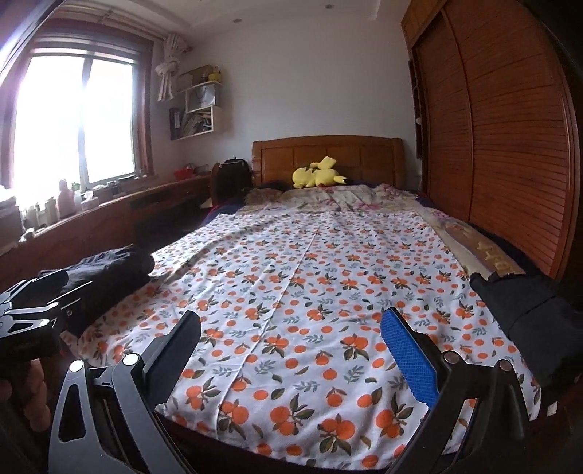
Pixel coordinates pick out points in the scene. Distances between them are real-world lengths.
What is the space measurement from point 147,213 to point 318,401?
1615mm

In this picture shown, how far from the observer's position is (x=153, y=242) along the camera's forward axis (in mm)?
1405

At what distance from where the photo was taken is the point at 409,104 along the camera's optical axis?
5.451 ft

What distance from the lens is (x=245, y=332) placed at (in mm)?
416

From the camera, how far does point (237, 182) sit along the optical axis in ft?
5.847

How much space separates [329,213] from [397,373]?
102.8 cm

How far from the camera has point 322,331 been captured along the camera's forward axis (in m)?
0.395

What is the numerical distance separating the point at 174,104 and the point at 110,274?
7.673 ft

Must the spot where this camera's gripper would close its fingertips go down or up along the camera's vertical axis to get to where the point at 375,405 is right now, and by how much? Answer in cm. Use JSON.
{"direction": "down", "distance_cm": 16.9}

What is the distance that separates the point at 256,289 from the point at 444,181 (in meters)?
1.430

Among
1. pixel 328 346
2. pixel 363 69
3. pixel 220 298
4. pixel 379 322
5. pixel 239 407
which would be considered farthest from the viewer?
pixel 363 69

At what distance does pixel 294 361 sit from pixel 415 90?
2.408 m

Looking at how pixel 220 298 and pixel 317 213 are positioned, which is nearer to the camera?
pixel 220 298

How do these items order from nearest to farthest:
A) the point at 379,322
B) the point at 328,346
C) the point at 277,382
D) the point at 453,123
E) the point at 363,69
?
the point at 277,382
the point at 328,346
the point at 379,322
the point at 453,123
the point at 363,69

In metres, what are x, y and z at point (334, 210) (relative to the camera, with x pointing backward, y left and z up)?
(-1.297, -0.249, 0.222)

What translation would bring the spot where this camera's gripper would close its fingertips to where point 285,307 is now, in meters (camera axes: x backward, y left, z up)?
(-0.364, 0.015, -0.095)

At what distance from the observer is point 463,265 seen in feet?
1.732

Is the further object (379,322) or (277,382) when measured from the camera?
(379,322)

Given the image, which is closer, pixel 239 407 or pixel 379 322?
pixel 239 407

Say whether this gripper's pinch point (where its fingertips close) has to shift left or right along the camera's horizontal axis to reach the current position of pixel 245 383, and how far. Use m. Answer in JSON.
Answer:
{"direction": "left", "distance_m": 0.072}

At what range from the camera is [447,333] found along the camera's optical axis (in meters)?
0.337

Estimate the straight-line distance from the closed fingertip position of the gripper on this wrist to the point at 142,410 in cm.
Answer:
10.0

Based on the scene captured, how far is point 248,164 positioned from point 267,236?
151.1 centimetres

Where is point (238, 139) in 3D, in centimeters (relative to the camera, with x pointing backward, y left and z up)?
(-213.2, 56.8, 115.6)

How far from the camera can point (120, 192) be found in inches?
55.14

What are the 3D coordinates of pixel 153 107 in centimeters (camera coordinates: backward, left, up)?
(-160.4, 140.4, 142.7)

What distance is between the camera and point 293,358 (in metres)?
0.339
